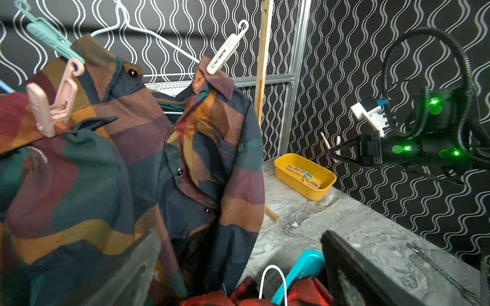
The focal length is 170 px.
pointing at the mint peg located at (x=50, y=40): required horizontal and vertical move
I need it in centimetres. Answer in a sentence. Move 24.3 centimetres to the left and 10.1 centimetres up.
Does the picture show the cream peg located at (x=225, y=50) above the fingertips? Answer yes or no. Yes.
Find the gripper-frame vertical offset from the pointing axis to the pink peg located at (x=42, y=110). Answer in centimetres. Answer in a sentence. For the arm to point straight at the pink peg located at (x=42, y=110), its up/down shift in the gripper frame is 4.9 centimetres up.
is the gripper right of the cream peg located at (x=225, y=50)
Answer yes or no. Yes.
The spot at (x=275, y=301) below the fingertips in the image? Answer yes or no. Yes.
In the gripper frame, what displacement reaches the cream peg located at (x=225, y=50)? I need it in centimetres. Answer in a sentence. In the end effector's own frame, reaching the cream peg located at (x=225, y=50) takes a move of 2.1 centimetres to the left, 9.0 centimetres up and 19.6 centimetres forward.
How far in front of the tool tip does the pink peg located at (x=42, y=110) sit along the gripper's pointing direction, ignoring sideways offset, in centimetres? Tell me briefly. 7.4 centimetres.
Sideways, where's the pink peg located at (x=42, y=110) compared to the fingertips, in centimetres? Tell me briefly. 16.3 centimetres to the left, approximately.
